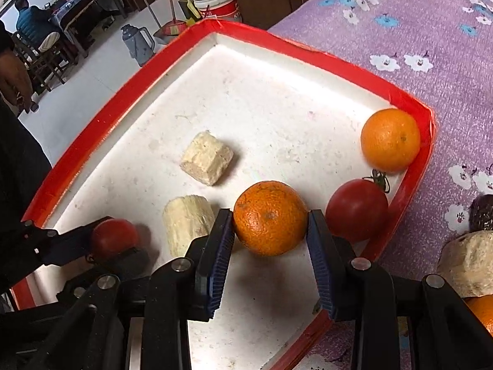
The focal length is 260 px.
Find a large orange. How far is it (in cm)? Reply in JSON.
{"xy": [269, 212], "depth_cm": 10.9}
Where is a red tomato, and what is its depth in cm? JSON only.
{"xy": [357, 210], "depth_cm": 10.8}
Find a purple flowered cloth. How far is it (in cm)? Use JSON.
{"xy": [474, 55], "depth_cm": 17.6}
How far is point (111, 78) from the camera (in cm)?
189.5
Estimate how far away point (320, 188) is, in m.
0.14
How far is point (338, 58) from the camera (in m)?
0.15
